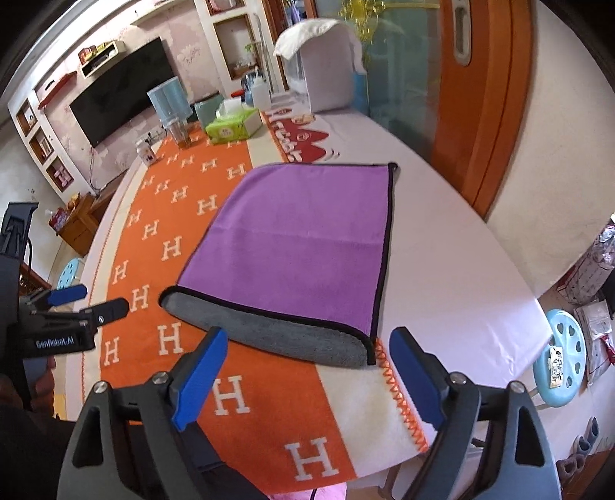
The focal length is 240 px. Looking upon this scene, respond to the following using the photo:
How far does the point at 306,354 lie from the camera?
0.754ft

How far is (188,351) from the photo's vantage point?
0.261 meters

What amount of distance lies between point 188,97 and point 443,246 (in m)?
2.309

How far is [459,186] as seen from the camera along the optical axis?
34.9 cm

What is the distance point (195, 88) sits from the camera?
1.473 meters

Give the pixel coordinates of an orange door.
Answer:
[480,96]

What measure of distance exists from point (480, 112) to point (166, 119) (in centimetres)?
94.3

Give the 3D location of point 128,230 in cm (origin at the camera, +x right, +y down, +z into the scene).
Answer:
(-43.5, -8.3, 44.5)

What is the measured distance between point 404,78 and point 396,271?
0.474 meters

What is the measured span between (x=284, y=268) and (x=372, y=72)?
22.74 inches

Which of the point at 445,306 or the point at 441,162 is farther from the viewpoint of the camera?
the point at 441,162

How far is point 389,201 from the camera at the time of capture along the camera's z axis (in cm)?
33.9

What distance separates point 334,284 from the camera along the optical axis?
277 mm

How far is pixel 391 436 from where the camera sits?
17.6 centimetres

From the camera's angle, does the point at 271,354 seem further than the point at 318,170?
No

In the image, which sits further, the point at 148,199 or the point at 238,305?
the point at 148,199

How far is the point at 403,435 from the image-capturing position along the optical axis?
17.4cm

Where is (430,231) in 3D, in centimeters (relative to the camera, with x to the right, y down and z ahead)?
(17.4, -4.7, 30.2)
